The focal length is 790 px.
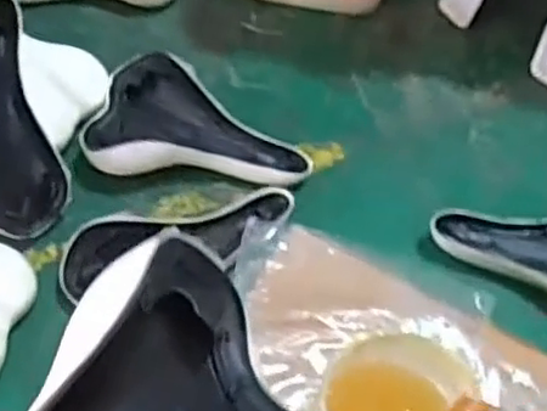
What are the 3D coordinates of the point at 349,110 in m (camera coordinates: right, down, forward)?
(0.094, -0.120, 1.003)

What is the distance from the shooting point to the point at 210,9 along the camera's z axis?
107.2 centimetres

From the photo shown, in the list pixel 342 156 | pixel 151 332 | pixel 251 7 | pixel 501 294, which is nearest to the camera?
pixel 151 332

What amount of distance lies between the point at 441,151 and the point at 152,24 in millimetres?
407

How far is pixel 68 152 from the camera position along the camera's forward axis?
92.1cm

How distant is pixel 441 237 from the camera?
881 millimetres

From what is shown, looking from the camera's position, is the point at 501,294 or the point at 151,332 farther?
the point at 501,294

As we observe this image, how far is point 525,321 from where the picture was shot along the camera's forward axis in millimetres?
851

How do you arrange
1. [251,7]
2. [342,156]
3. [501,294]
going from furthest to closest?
[251,7], [342,156], [501,294]

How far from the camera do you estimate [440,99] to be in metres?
1.029

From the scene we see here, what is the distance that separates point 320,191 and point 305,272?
435mm

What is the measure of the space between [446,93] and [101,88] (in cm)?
43.9

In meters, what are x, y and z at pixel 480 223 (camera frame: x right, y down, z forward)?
(0.224, 0.019, 0.889)

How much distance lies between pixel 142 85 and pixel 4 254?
0.264 metres

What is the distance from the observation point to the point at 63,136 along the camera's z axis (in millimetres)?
897

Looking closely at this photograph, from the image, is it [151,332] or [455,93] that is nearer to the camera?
[151,332]

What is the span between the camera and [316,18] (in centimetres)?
107.7

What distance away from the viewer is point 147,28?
1032 millimetres

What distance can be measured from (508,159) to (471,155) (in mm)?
44

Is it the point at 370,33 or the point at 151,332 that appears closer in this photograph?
the point at 151,332

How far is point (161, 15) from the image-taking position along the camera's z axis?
105.3 centimetres

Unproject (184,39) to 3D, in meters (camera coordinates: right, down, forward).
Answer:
(-0.118, -0.219, 1.033)

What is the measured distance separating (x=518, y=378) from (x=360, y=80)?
1.782 ft
